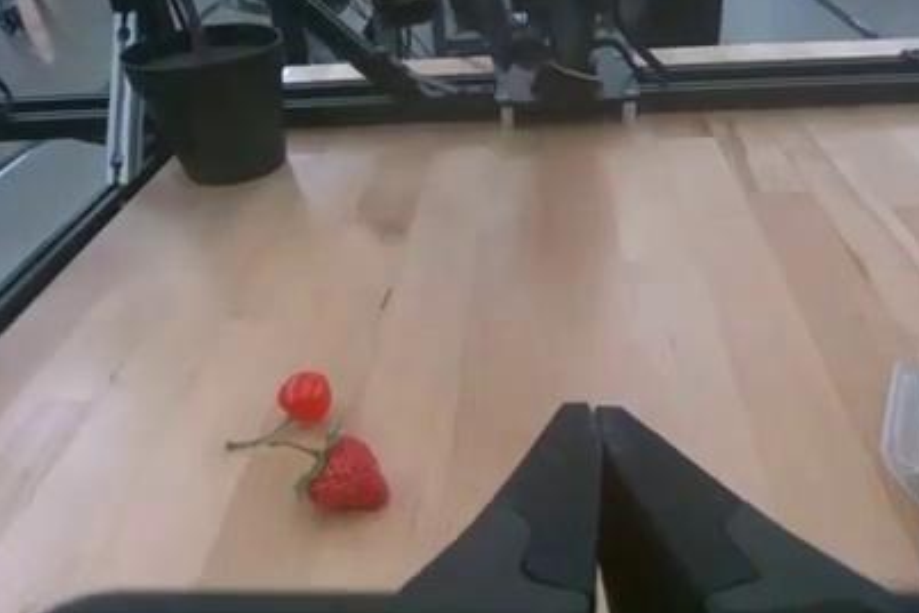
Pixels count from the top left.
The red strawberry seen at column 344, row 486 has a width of 36 millimeters.
